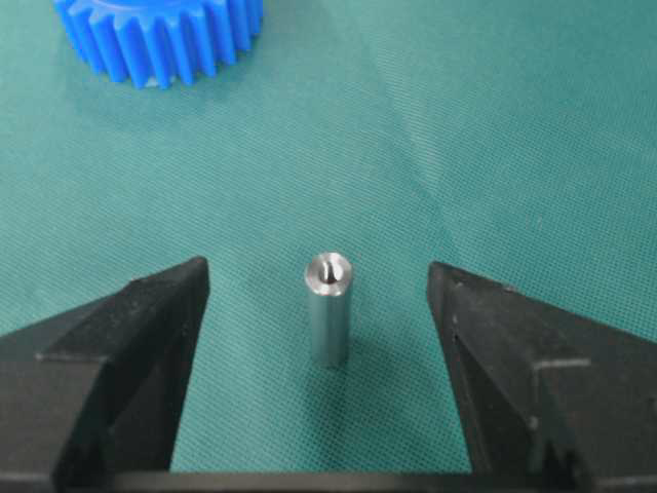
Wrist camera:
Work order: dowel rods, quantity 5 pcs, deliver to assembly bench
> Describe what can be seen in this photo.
A small silvery metal cylinder with an opening in its top stands upright on a green textured surface. Part of a blue toothed gear shows at the top left. Dark gripper fingers reach in from the left and right lower edges.
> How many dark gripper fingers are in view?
Two
> What's the depth of the gear at column 158, row 36 in this frame? A rough figure will do. Reply in plain English.
Looking through the camera, the gear at column 158, row 36 is about 238 mm away.
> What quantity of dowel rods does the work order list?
5 pcs
